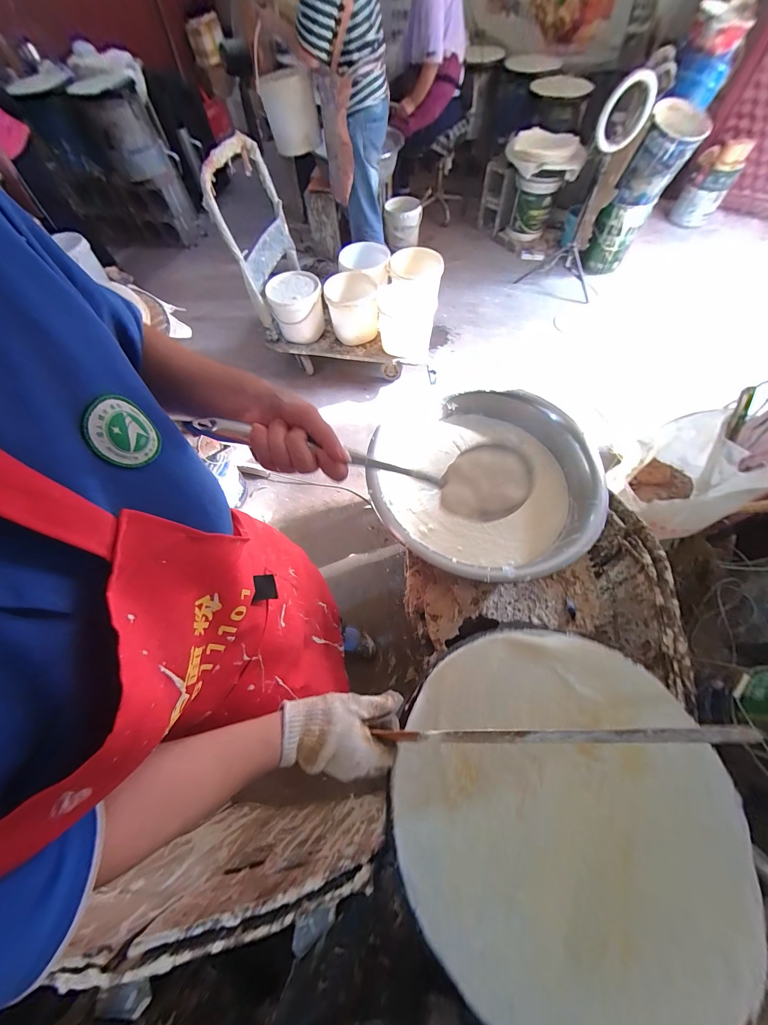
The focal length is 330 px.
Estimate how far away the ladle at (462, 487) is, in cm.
34.2
